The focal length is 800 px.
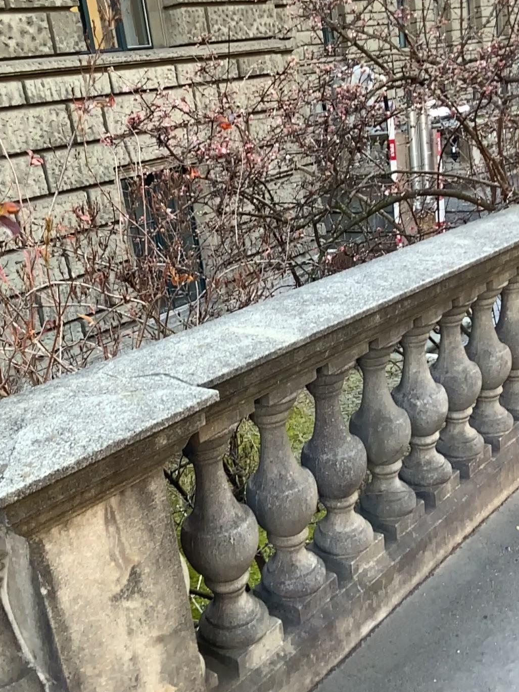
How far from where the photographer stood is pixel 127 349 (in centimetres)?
203

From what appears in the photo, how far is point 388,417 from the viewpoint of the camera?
252 centimetres

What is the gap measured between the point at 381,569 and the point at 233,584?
2.14ft

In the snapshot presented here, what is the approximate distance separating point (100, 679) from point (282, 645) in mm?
725

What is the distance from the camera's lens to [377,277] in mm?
2442

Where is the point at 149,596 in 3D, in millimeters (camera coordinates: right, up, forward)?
(-229, -522, 1693)

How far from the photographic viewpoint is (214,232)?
259cm

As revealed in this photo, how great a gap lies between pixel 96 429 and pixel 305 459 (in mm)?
973

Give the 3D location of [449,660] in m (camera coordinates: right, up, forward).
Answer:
(0.54, -0.90, 2.32)

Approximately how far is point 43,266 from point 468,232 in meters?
1.56

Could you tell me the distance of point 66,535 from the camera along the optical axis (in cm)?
153

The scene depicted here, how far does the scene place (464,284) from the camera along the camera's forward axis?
2659 millimetres

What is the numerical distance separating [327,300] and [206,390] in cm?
67

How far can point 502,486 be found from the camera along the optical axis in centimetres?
311

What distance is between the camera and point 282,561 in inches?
91.1

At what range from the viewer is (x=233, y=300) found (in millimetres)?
2629

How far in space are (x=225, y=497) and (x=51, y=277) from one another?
73cm

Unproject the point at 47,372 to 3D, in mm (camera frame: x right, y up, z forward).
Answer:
(-478, -59, 1815)
